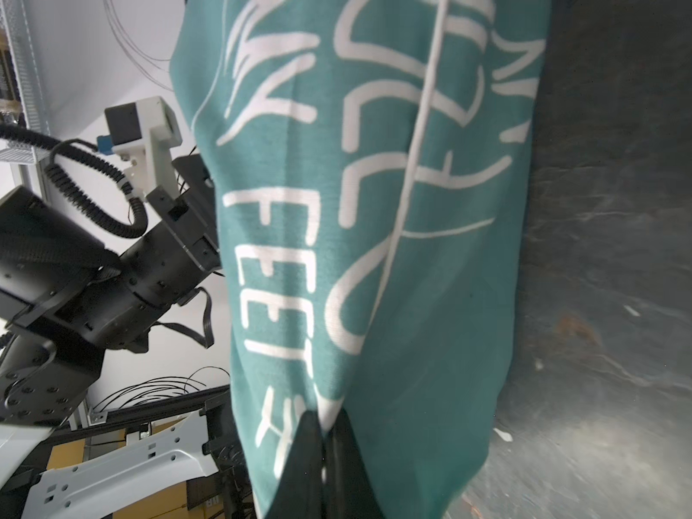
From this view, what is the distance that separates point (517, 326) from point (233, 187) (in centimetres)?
18.3

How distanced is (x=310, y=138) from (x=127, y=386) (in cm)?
77.9

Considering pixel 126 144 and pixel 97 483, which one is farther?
pixel 97 483

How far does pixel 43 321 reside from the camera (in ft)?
0.628

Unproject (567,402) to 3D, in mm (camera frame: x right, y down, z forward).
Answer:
(120, 73, 169)

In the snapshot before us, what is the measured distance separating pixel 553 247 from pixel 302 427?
0.536ft

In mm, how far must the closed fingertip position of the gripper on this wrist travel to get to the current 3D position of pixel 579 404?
149

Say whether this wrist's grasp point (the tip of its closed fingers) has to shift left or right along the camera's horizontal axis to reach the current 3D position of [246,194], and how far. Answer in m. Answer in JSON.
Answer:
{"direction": "left", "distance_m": 0.022}

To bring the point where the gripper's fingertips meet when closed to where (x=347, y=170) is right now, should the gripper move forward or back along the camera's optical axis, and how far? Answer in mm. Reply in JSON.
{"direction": "back", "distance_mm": 21}

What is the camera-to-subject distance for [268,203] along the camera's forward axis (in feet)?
0.264

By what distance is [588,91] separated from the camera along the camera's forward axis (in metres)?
0.156

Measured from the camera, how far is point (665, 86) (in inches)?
5.30

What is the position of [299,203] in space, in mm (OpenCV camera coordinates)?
(-13, -14, 78)

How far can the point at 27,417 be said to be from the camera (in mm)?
212

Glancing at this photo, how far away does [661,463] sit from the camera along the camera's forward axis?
0.140 m

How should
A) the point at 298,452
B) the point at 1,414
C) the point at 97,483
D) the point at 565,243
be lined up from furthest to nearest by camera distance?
the point at 97,483 > the point at 1,414 > the point at 565,243 > the point at 298,452

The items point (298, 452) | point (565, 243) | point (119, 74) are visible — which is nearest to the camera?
point (298, 452)

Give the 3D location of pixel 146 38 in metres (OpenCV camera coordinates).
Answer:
(-0.308, -0.317, 0.422)

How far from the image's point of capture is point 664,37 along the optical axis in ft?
0.441

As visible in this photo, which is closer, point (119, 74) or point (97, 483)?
point (97, 483)

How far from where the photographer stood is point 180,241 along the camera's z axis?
0.197 m

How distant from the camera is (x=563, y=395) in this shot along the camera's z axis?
0.558 ft

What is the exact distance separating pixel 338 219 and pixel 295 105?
29 mm

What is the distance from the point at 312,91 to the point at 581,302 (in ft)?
0.557

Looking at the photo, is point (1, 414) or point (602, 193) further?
point (1, 414)

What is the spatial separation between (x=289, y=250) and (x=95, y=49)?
55.5cm

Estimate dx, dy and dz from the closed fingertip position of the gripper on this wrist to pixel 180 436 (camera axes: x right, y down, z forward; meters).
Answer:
(-0.205, 0.160, 0.260)
